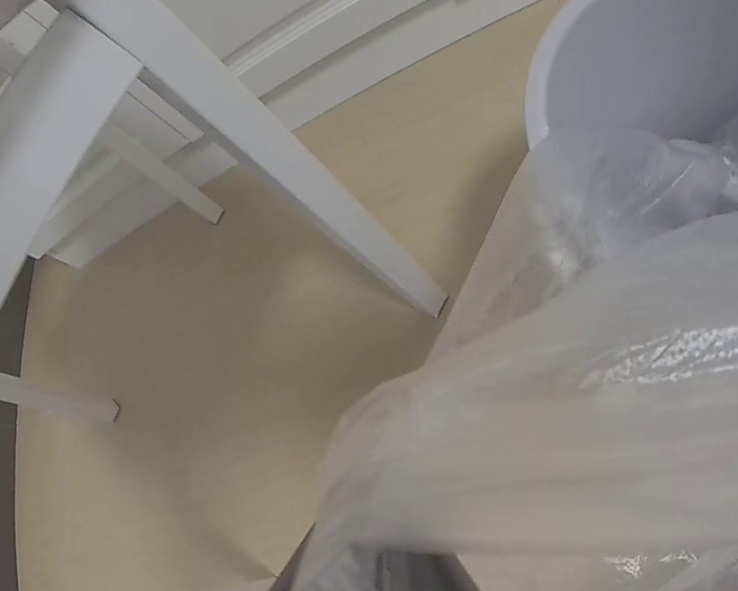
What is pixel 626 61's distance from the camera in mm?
241

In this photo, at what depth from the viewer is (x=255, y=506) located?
469 millimetres

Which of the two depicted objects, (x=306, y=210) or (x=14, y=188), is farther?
(x=306, y=210)

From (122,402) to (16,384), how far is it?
16.1 cm

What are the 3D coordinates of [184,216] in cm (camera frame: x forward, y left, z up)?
(69.2, 28.8, 12.1)

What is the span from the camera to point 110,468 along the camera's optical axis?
595mm

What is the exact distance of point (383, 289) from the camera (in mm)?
484

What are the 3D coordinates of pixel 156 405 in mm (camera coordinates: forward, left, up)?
(588, 284, -150)

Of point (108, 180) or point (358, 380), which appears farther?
point (108, 180)

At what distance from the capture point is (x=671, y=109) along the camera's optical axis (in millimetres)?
284

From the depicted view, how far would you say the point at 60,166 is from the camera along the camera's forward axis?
0.15m

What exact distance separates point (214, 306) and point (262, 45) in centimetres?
33.4

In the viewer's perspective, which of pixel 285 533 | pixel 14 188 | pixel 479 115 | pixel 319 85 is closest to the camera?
pixel 14 188

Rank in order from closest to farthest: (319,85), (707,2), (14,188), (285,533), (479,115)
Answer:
(14,188)
(707,2)
(285,533)
(479,115)
(319,85)

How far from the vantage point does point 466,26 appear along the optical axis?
0.54 metres

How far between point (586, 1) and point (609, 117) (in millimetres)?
85

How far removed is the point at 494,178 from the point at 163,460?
0.52 metres

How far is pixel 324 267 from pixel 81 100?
0.39 meters

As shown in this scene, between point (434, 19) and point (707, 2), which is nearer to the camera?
point (707, 2)

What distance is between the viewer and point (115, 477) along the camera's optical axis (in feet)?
1.92

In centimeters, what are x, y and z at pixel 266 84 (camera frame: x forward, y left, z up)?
(54.9, 13.1, 26.8)

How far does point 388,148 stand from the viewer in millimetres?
551

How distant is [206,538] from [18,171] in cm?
47.4
